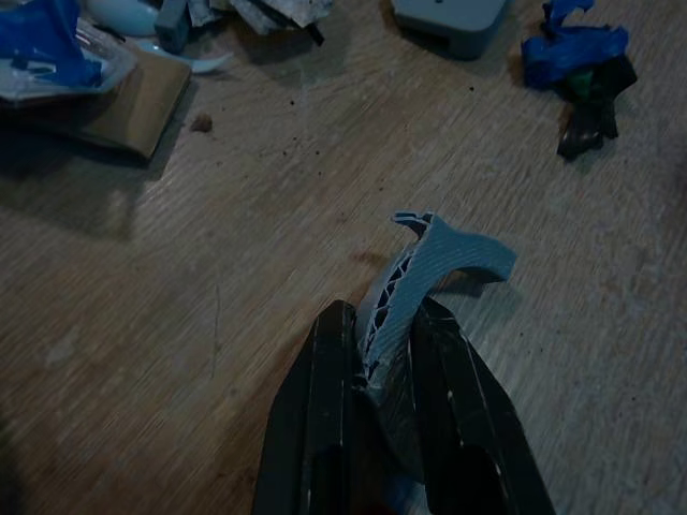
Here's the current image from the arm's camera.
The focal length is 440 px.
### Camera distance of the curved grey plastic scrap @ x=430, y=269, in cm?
9.9 centimeters

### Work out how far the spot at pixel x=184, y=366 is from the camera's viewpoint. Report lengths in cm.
11.4 centimeters

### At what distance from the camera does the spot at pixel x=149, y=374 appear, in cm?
11.3 centimeters

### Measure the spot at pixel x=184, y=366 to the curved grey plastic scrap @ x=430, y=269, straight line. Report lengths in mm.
68 millimeters

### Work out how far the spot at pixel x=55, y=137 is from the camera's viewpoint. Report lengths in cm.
14.0 centimeters

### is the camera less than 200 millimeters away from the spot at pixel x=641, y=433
yep

